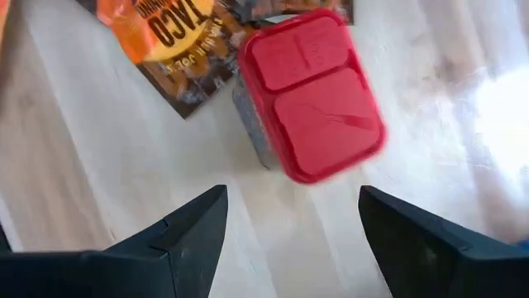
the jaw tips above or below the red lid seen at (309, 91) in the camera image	below
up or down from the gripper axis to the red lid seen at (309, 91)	up
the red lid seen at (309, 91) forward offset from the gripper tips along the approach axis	15 millimetres
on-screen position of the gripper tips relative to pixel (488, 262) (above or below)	above
